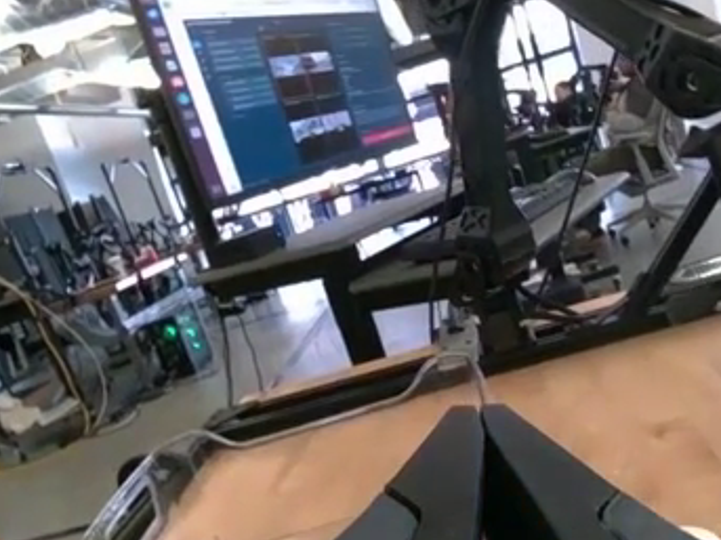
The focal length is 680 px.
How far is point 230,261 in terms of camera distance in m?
1.41

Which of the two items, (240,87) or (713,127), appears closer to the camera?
(713,127)

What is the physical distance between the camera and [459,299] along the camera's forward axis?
0.77 m

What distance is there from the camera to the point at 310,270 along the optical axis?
1277 millimetres

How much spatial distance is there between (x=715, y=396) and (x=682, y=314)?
7.48 inches

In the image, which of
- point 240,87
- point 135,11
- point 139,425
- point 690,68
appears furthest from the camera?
point 139,425

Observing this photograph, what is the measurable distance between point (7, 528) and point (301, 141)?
2.68 metres

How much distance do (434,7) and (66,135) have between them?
5.59 meters

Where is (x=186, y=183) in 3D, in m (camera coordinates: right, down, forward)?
(-0.317, -0.157, 1.288)

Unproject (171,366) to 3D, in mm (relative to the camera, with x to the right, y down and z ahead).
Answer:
(-1291, 671, 4754)

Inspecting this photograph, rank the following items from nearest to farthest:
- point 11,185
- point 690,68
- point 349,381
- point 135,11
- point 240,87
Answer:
1. point 690,68
2. point 349,381
3. point 135,11
4. point 240,87
5. point 11,185

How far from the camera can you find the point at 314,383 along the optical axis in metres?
0.87

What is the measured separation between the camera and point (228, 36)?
4.361 ft

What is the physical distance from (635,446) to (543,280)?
34.3 cm

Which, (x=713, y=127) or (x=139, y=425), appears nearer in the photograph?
(x=713, y=127)

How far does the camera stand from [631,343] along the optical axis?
690 mm

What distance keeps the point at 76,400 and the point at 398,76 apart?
11.305ft

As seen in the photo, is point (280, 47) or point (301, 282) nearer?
point (301, 282)

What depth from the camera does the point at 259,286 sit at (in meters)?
1.34

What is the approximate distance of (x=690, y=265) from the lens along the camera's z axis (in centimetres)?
80.1

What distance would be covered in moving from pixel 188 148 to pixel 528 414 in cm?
85.9

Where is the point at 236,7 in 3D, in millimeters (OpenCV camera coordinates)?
(-234, -501, 1349)

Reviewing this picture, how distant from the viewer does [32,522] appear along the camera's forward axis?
3.12 metres
